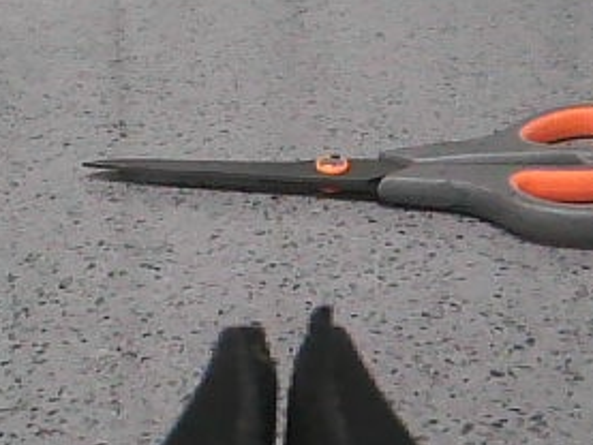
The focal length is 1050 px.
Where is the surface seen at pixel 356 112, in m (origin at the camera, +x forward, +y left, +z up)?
(0.390, -0.022, 0.041)

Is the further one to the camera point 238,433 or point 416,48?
point 416,48

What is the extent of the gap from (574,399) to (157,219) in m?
0.135

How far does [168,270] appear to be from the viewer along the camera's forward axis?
0.298m

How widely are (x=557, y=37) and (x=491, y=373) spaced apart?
235mm

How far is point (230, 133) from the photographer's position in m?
0.375

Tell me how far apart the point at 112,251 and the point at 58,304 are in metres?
0.028

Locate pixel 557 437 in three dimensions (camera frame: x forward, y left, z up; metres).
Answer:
(0.239, -0.057, -0.046)

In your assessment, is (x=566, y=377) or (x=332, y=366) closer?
(x=332, y=366)

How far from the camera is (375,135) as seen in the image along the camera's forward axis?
0.372 m

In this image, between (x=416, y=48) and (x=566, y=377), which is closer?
(x=566, y=377)

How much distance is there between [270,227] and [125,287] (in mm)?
50

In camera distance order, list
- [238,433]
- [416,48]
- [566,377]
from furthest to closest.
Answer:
[416,48] > [566,377] > [238,433]

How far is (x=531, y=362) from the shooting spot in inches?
10.28

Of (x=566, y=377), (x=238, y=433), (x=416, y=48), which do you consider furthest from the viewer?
(x=416, y=48)

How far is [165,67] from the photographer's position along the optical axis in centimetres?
43.0

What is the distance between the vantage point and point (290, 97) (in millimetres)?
402

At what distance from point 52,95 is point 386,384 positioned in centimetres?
21.1

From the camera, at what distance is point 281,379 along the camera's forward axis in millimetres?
240

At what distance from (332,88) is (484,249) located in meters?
0.124

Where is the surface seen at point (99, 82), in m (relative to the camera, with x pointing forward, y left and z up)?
(0.418, 0.079, 0.056)

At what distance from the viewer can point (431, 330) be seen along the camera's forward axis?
0.896 feet

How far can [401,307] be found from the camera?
281 millimetres
